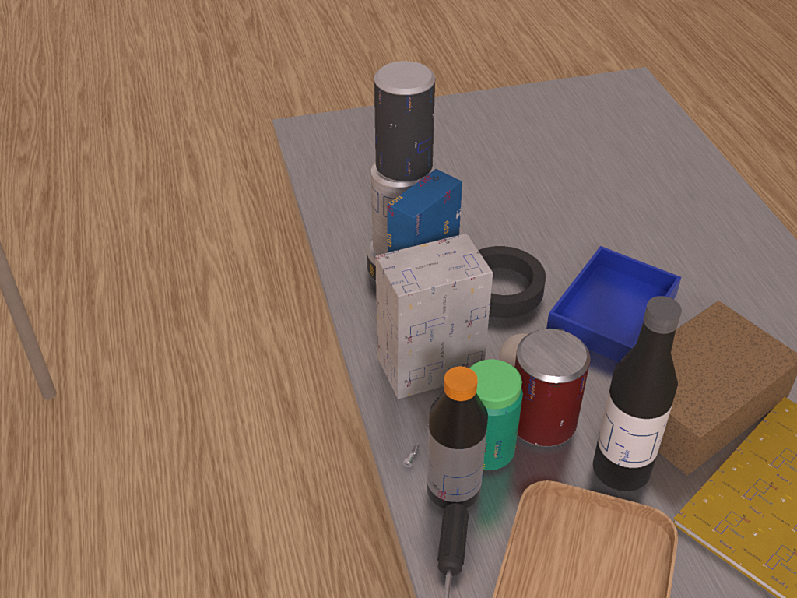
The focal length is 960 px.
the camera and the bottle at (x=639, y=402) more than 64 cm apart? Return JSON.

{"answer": true}

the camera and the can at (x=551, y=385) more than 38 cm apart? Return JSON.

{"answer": true}

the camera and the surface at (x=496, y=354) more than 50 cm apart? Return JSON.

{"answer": true}

